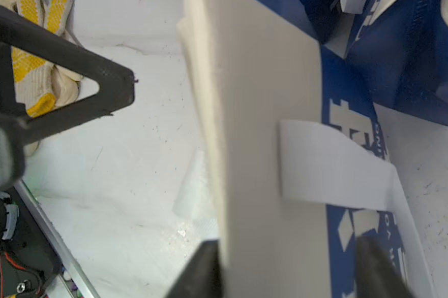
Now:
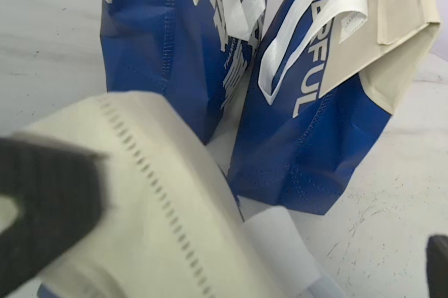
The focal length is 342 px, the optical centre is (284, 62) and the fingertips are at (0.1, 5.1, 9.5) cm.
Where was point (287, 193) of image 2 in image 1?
[401, 100]
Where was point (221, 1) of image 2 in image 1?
out of view
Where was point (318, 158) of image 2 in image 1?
[422, 71]
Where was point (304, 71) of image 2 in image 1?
out of view
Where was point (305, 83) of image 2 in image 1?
out of view
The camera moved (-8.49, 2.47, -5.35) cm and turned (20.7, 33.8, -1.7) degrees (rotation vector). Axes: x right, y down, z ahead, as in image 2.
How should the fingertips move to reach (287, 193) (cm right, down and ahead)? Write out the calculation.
Match in image 1: (401, 100)
Lens distortion: small
Without the rotation = (401, 100) rotated by (-20.7, -33.8, 1.7) degrees = (188, 239)
Parallax in x = 188 - 287 = -99 px
Pixels from centre = 188 - 284 = -96 px
Depth = (focal length * move right - pixels from centre * move ahead) / parallax = (342 * (-8.49) - (-96) * (-5.35)) / (-99) = (-2903.58 - 513.6) / (-99) = -3417.18 / (-99) = 34.5 cm
Right of the camera ~ 0.3 cm
Down from the camera ~ 12.3 cm
Offset = (right, down, depth) - fingertips = (0.3, 12.3, 34.5) - (0.1, 5.1, 9.5) = (0.2, 7.2, 25.0) cm
Would the fingertips close on that exact spot? no
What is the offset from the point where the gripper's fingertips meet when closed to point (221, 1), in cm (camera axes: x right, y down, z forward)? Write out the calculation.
Match in image 1: out of view, so can't triangulate
Depth by eye ~ 29.0 cm
Right of the camera ~ -5.3 cm
Down from the camera ~ -4.8 cm
Offset = (right, down, depth) - fingertips = (-5.3, -4.8, 29.0) - (0.1, 5.1, 9.5) = (-5.4, -9.9, 19.5) cm
Would the fingertips close on that exact spot? no
